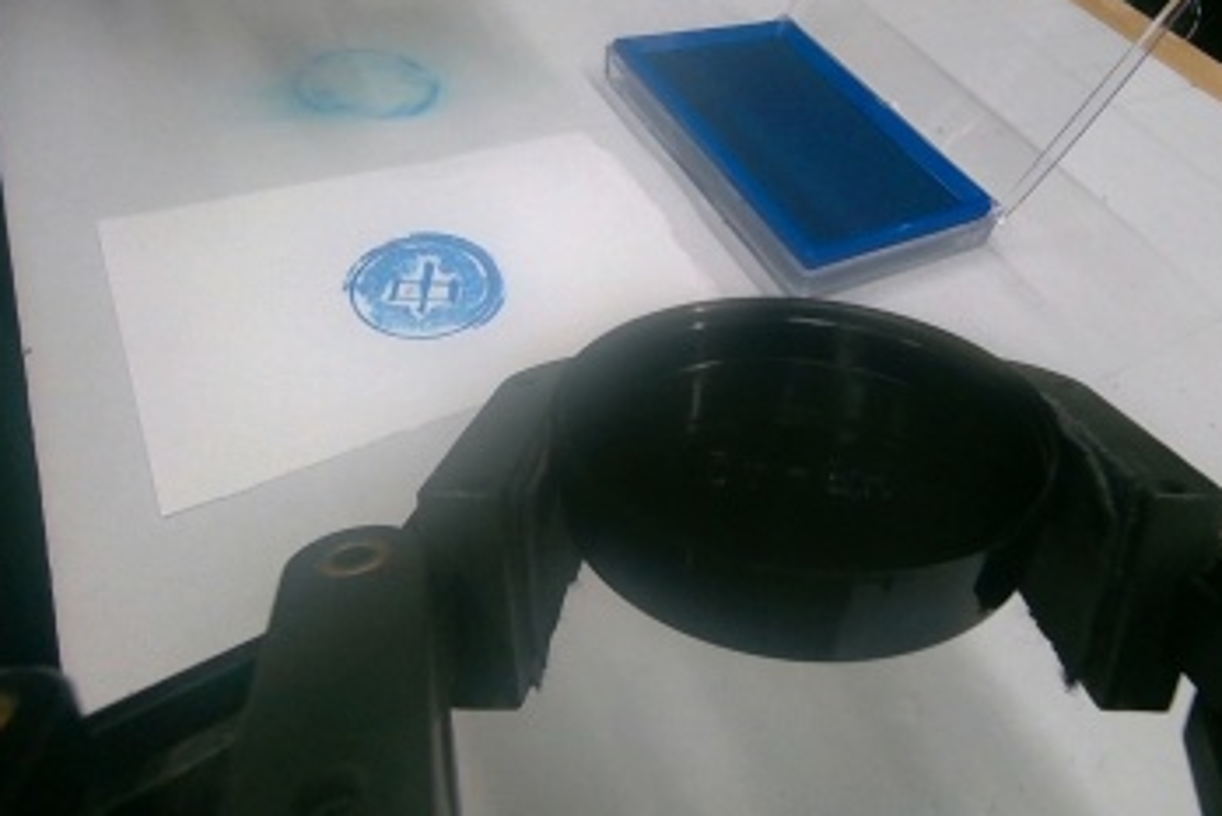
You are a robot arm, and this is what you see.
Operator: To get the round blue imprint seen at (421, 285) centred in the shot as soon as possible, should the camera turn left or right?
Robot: left
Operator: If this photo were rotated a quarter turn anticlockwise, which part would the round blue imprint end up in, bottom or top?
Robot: bottom
